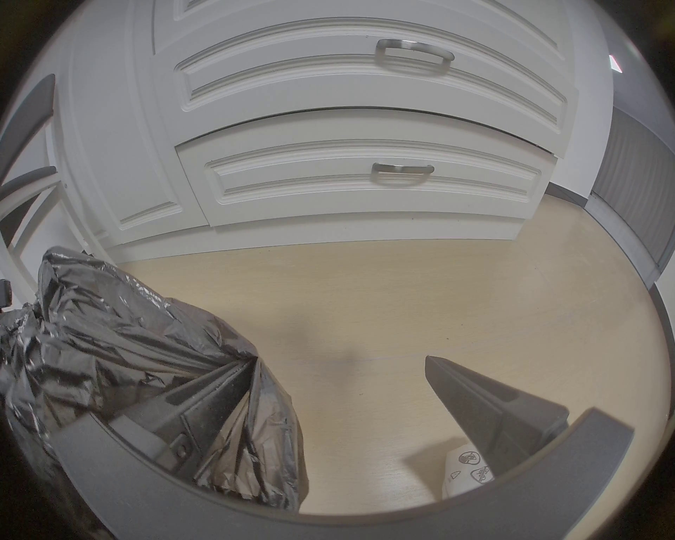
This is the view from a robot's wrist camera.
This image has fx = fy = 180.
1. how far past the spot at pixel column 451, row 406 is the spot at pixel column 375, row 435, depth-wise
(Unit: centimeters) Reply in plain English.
It's 10.5 cm deeper.
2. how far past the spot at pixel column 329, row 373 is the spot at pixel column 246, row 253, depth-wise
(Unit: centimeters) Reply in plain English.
It's 18.1 cm deeper.
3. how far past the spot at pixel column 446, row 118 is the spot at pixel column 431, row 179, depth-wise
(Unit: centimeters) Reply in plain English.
It's 8.5 cm deeper.
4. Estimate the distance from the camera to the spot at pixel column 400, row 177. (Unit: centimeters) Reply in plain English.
It's roughly 29.2 cm from the lens.
